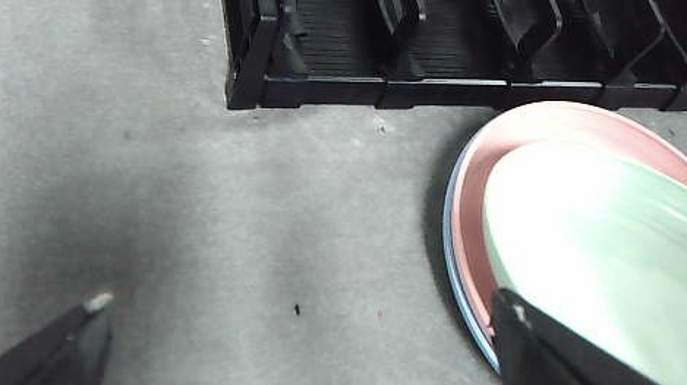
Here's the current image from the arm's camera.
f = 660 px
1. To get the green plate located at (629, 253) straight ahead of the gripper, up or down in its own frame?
Move the gripper down.
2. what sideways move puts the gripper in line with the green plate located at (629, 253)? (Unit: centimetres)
Approximately 19.3 centimetres to the right.
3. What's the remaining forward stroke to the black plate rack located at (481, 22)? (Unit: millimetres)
339 millimetres ahead.
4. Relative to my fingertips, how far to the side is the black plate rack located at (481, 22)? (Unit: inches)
That's 4.6 inches to the right.
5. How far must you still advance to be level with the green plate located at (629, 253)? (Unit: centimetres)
About 24.7 centimetres, forward only.
